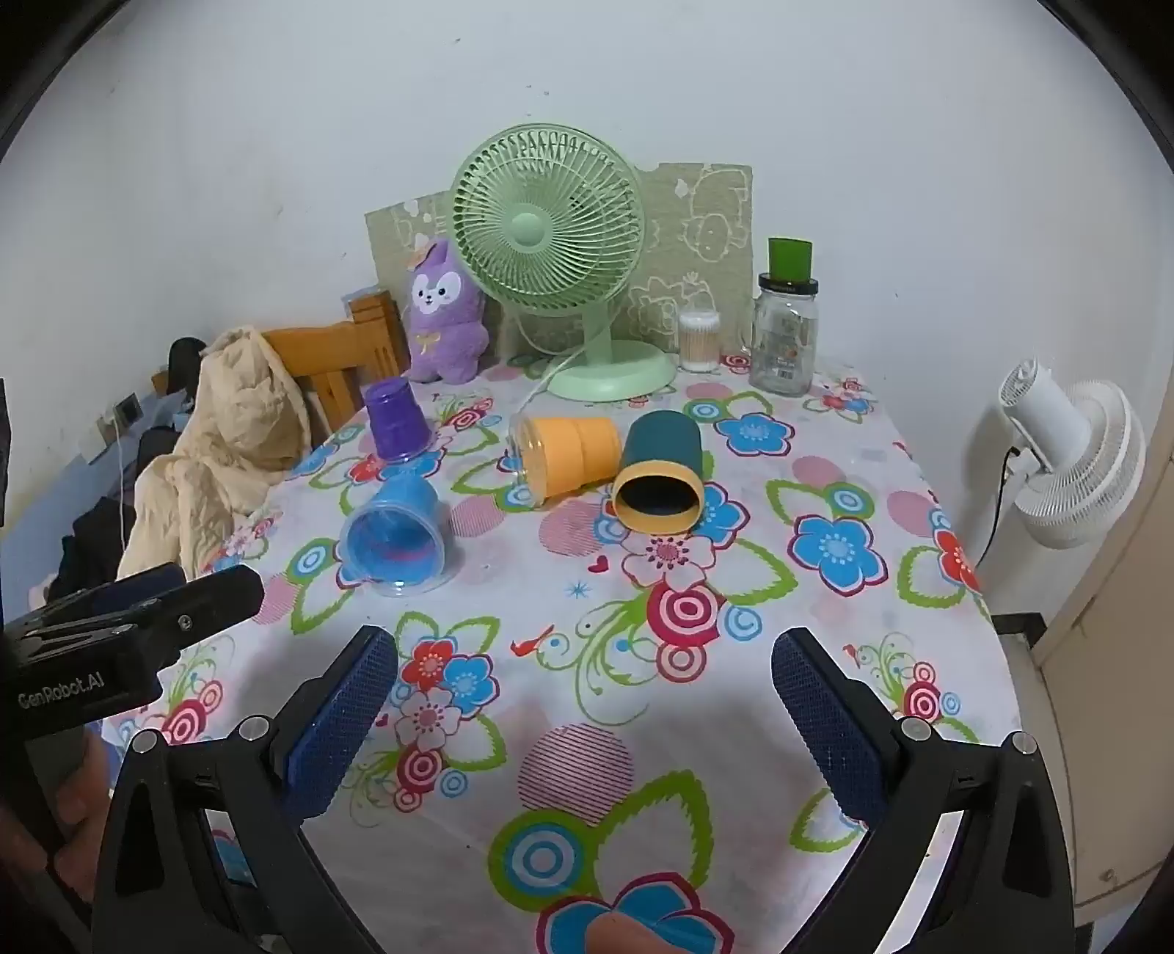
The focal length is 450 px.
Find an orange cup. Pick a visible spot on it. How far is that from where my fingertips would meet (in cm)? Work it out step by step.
Where the fingertips would meet: pixel (587, 626), depth ≈ 12.9 cm
Orange cup: pixel (569, 455), depth ≈ 35.1 cm
Forward = object depth − fingertip depth = 35.1 − 12.9 = 22.2 cm
Right of the fingertips ≈ -1.3 cm
Down from the fingertips ≈ -7.3 cm
Distance = √(forward² + right² + down²) = √(22.2² + (-1.3)² + (-7.3)²) = 23.4 cm
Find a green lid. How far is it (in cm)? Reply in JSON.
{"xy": [790, 260], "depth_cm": 41.3}
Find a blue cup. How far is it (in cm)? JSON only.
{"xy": [396, 530], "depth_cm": 35.6}
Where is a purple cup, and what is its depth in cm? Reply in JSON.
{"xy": [396, 418], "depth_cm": 44.4}
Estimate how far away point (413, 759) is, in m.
0.211
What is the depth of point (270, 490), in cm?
66.4
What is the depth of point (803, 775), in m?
0.181
